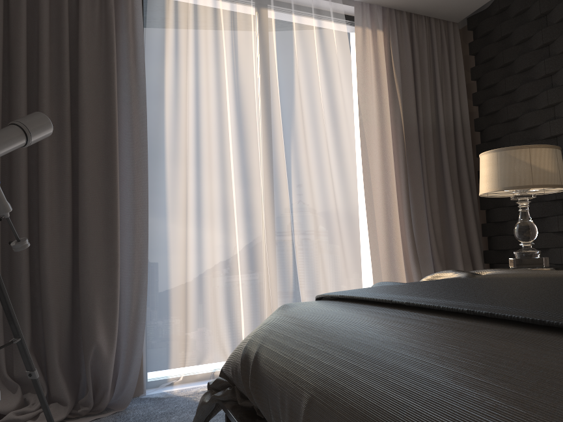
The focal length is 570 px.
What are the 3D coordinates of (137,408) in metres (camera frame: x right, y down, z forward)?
(-0.71, 0.99, 2.98)

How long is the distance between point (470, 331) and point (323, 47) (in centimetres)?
321

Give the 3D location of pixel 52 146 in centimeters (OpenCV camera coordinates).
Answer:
(-116, -33, 305)

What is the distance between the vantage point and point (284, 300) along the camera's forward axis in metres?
3.62

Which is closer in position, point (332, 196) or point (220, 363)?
point (220, 363)

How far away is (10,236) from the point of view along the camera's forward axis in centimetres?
294

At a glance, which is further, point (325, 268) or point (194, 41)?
point (325, 268)

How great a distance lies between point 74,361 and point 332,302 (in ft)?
5.88

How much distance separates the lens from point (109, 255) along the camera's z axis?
9.93ft

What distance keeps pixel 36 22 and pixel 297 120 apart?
1.56m

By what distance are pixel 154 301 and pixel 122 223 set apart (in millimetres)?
470

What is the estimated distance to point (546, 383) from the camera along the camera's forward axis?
0.69 meters

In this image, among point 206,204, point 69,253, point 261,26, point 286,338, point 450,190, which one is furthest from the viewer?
point 450,190

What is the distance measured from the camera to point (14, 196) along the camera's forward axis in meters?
2.93

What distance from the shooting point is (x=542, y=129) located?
3.51m

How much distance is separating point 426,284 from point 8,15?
2606 millimetres

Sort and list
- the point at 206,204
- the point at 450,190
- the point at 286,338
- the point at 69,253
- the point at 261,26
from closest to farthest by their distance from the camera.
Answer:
the point at 286,338 < the point at 69,253 < the point at 206,204 < the point at 261,26 < the point at 450,190

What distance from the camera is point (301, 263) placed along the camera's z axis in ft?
12.2

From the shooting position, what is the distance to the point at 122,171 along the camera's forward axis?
3208mm

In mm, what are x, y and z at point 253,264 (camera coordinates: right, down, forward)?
(-166, 322, 3520)

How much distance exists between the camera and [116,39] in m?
3.31

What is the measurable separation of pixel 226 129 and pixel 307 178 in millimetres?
617

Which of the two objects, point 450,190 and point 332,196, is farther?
point 450,190
